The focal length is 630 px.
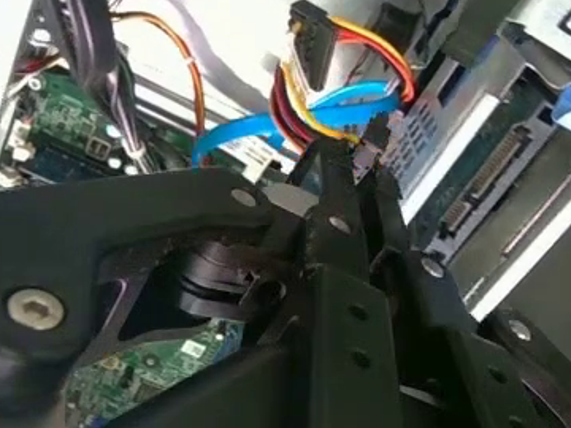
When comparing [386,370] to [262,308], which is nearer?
[386,370]

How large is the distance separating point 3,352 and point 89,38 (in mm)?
147

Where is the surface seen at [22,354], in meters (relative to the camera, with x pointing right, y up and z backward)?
(-0.027, -0.014, -0.064)

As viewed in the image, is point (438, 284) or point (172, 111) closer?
point (438, 284)

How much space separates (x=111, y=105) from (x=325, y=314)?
18.3 centimetres

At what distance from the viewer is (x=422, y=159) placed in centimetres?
19.6

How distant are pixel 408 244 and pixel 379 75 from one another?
0.149 meters

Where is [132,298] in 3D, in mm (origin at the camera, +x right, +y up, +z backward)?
(-24, -13, -100)

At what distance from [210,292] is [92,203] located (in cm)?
2.8

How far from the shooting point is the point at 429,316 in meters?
0.110

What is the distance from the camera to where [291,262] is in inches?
4.52

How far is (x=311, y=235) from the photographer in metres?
0.110

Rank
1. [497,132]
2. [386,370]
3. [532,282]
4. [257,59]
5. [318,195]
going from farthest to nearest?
[257,59]
[532,282]
[497,132]
[318,195]
[386,370]

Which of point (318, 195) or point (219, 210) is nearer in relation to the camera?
point (219, 210)

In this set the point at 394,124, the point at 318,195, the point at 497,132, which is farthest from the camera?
the point at 394,124

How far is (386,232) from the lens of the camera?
0.134 metres

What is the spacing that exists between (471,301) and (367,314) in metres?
0.122

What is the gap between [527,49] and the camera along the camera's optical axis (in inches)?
6.88

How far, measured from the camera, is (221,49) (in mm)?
317

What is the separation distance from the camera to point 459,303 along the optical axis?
11.7 centimetres

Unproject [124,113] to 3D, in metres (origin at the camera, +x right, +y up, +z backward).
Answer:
(-0.062, 0.039, -0.245)

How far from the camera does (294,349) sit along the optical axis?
0.278 feet

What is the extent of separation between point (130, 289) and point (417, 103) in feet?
0.508
